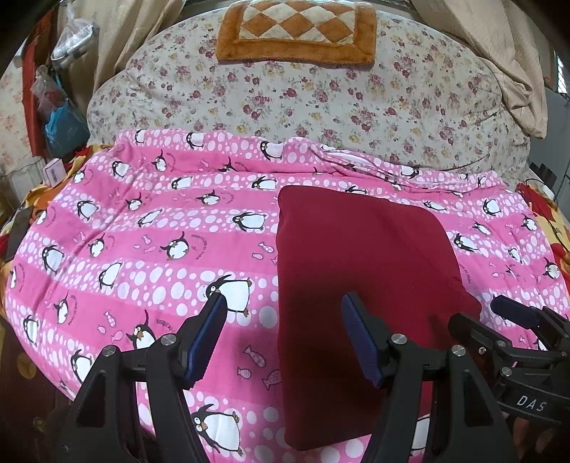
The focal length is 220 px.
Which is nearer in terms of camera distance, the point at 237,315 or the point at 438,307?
the point at 438,307

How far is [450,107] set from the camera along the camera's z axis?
0.401 m

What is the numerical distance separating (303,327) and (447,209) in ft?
1.444

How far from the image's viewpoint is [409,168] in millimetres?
433

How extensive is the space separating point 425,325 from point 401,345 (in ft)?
0.355

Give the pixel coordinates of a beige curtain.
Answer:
(118, 36)

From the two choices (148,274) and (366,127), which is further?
(366,127)

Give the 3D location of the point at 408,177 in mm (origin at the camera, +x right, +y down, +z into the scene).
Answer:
(284, -142, 437)

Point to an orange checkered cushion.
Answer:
(295,32)

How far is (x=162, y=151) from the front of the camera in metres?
0.457

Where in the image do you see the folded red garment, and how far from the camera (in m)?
(363, 285), 0.172 m

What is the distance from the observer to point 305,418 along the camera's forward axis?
0.112 meters

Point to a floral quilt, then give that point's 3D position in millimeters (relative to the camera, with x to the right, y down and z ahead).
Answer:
(320, 99), at (85, -331, 443)

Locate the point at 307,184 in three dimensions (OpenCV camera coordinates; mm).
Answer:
(45, -112, 438)

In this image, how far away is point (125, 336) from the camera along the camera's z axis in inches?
7.18

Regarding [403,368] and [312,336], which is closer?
[403,368]

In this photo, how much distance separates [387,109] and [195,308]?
0.585 m

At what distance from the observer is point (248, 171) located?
46.1 centimetres

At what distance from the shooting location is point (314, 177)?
44.4 cm

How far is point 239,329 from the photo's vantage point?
20.2 centimetres

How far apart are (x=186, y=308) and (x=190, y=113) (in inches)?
19.84
